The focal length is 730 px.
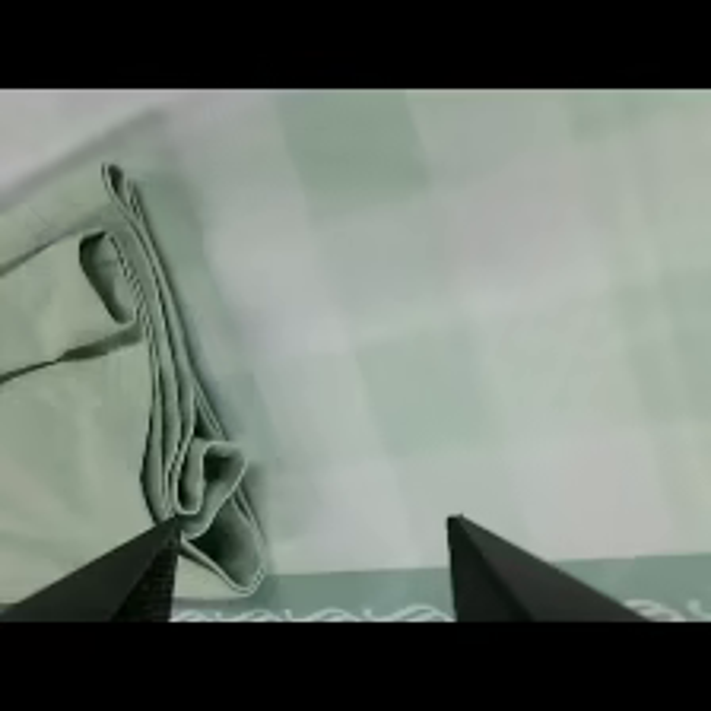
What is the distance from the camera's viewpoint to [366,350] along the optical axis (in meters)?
0.22

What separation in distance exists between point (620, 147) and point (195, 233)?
0.429ft

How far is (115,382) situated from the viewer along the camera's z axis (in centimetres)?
27.2

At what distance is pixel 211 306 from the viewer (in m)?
0.25

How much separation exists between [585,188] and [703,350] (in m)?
0.05

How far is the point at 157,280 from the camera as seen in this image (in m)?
0.26

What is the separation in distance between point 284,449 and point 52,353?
10.3cm

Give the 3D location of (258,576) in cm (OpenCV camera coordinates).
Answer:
(-1.9, 6.8, 27.4)

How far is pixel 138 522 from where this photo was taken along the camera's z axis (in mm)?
283

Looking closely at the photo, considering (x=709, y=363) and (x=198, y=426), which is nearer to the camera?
(x=709, y=363)

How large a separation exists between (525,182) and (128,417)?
162 millimetres

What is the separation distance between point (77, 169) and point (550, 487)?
190mm

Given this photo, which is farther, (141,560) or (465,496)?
(465,496)

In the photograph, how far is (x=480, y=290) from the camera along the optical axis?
0.660 ft

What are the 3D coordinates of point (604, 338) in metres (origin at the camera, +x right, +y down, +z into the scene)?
(0.077, -0.015, 0.189)

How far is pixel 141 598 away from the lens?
15.9cm

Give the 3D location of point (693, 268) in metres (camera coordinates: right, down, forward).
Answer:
(0.093, -0.031, 0.176)

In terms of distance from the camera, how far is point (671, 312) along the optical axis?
18.0 centimetres

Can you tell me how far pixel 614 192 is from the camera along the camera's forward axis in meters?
0.18

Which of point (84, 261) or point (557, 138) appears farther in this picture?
point (84, 261)

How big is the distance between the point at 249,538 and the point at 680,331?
0.522ft
